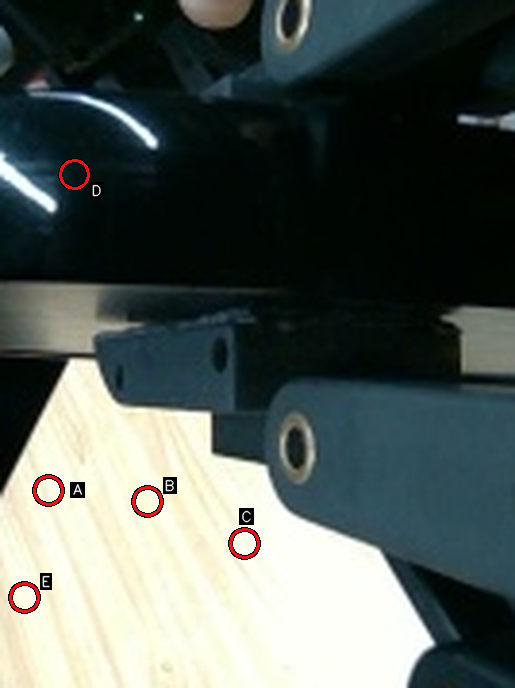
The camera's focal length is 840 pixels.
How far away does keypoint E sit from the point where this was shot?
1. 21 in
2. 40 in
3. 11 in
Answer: 1
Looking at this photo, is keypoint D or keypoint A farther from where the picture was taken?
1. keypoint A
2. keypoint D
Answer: 1
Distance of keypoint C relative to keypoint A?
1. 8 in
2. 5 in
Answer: 1
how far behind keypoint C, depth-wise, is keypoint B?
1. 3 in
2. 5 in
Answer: 1
